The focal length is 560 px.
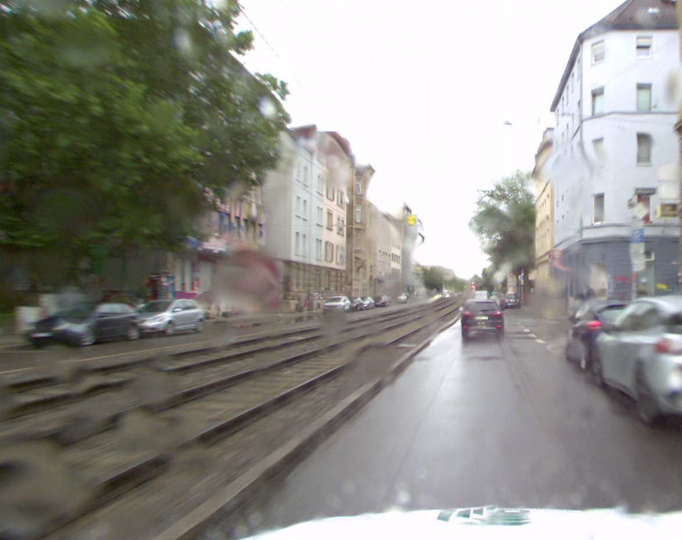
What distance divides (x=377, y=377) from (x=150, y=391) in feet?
12.3

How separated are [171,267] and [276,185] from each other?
16681mm

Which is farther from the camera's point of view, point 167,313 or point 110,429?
point 167,313

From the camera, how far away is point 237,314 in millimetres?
46232

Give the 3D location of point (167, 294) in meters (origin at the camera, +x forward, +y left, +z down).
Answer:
(36.98, 9.76, 1.47)

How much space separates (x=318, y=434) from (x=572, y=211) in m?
34.8

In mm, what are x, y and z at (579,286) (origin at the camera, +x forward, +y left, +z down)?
(33062, -14913, 946)

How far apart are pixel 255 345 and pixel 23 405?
32.2 ft

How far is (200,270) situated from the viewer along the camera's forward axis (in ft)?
135

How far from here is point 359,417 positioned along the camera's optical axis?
759cm

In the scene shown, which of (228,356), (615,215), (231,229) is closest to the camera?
(228,356)

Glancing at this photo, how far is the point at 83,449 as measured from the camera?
667 centimetres

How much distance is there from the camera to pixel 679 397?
5.46m

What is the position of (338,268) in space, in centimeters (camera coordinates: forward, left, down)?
(6637, -20, -11)

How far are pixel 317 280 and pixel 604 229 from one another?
108 ft

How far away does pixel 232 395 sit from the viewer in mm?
9798

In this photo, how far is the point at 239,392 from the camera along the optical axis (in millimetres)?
9940

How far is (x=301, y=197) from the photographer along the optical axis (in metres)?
53.8

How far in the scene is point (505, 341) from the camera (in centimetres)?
1881

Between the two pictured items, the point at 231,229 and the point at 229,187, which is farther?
the point at 231,229

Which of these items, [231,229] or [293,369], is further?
[231,229]

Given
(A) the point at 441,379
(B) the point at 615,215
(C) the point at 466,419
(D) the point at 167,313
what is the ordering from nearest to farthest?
(C) the point at 466,419
(A) the point at 441,379
(D) the point at 167,313
(B) the point at 615,215

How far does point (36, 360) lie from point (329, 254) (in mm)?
45885
